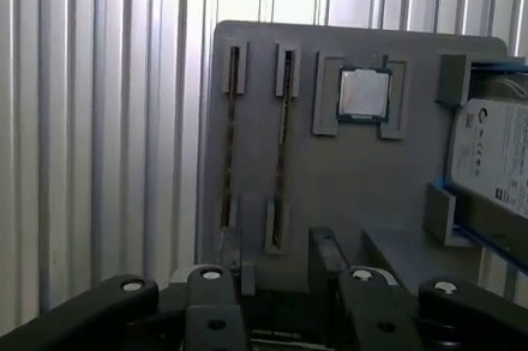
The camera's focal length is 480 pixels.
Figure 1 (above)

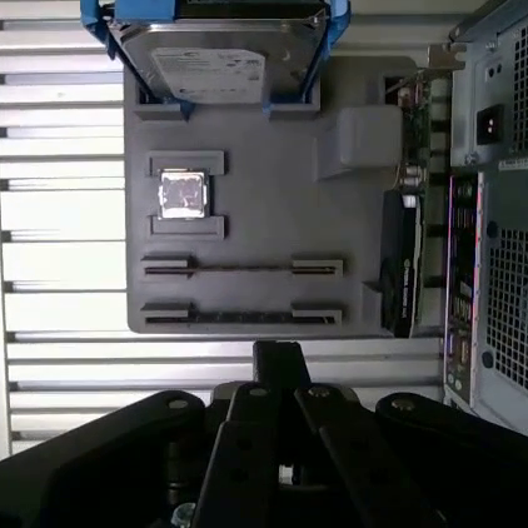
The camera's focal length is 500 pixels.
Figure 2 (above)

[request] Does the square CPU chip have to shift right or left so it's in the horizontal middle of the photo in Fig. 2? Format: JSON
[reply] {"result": "right"}
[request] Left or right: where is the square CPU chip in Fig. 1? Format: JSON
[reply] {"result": "right"}
